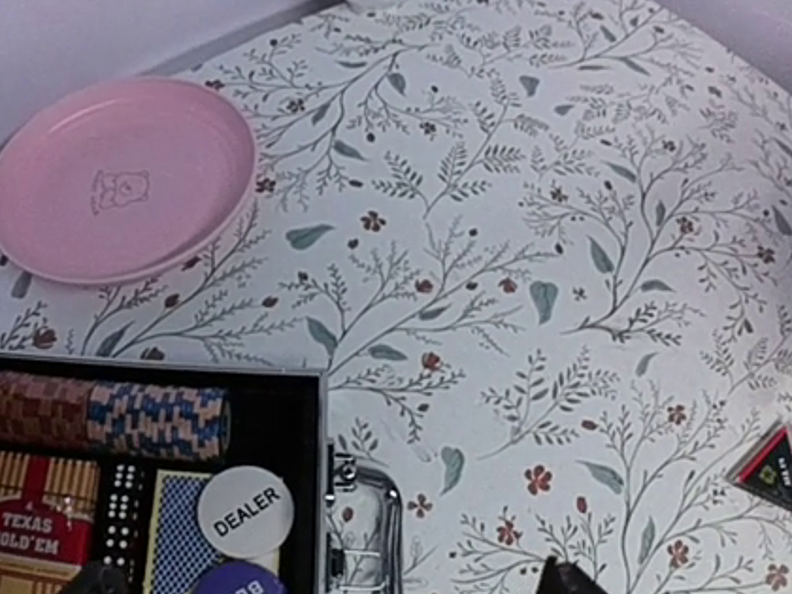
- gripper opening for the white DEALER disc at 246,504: 4.5 cm
